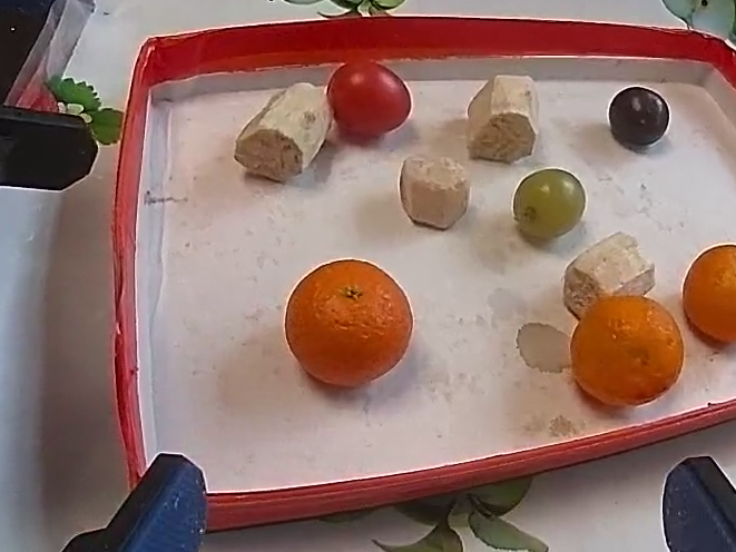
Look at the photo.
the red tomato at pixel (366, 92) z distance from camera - 10.3 inches.
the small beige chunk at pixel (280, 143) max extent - 1.6 inches.
